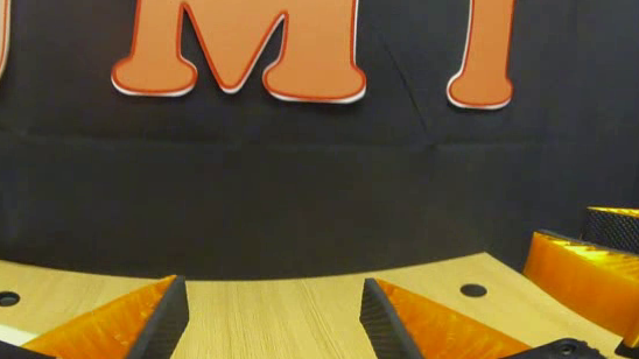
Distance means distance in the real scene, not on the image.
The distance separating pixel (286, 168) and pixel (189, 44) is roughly 28.0 centimeters.
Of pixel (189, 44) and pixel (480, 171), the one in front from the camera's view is pixel (189, 44).
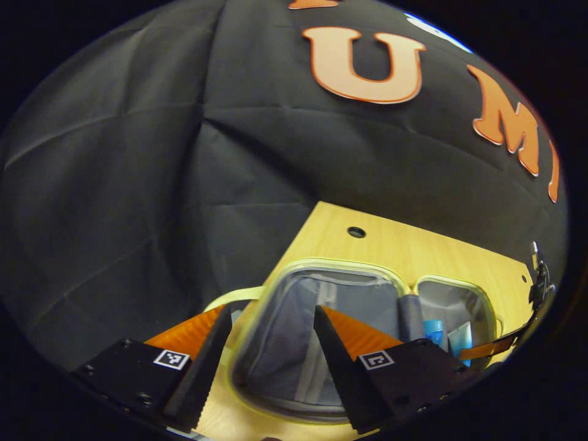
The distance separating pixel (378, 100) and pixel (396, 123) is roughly 8.6 centimeters.
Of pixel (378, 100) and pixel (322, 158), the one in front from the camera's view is pixel (378, 100).
